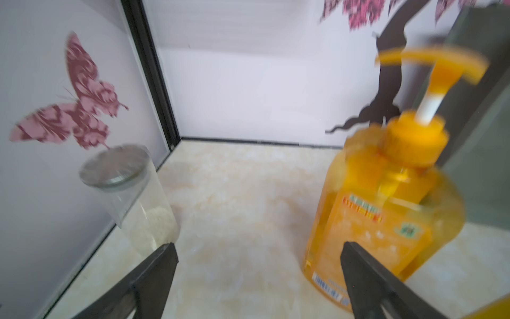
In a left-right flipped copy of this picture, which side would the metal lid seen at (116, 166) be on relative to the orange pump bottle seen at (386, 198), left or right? right
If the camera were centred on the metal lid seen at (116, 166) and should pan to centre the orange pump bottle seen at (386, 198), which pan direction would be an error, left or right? left
